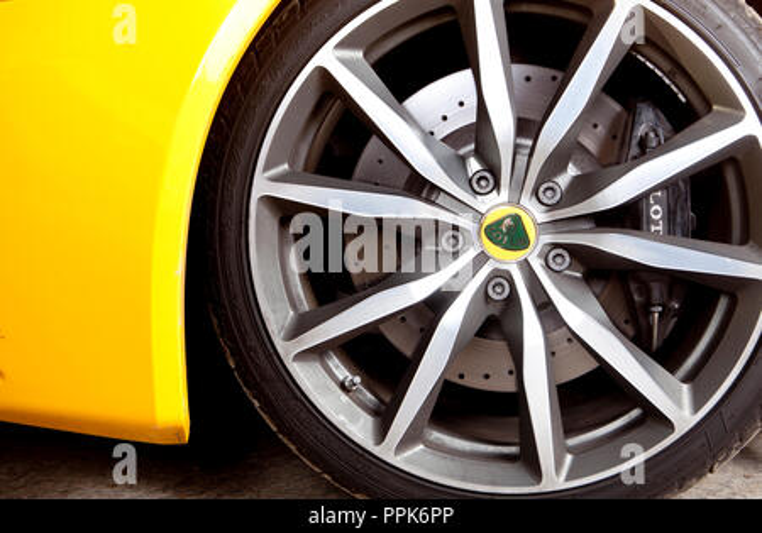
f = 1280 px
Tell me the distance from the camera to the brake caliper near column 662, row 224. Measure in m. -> 1.32 m.
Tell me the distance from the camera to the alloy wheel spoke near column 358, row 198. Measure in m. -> 1.27 m.
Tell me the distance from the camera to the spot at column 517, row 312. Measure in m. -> 1.27 m.
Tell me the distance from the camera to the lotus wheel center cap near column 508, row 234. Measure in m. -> 1.26 m.
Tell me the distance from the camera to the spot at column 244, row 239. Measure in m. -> 1.27 m.
